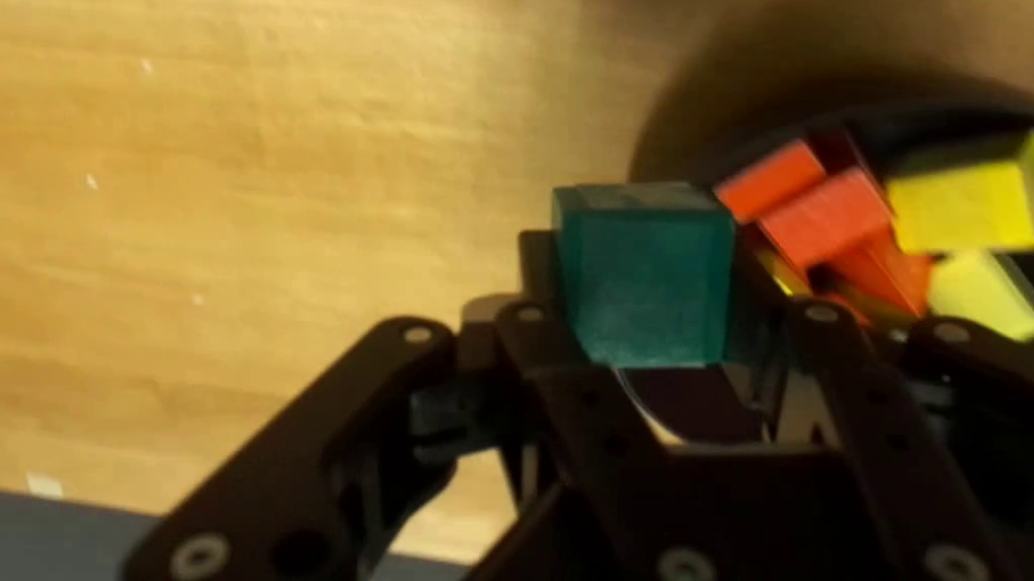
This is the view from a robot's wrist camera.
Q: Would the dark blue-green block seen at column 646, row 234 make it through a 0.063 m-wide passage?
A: yep
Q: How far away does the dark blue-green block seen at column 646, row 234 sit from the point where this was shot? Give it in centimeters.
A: around 14.4 cm
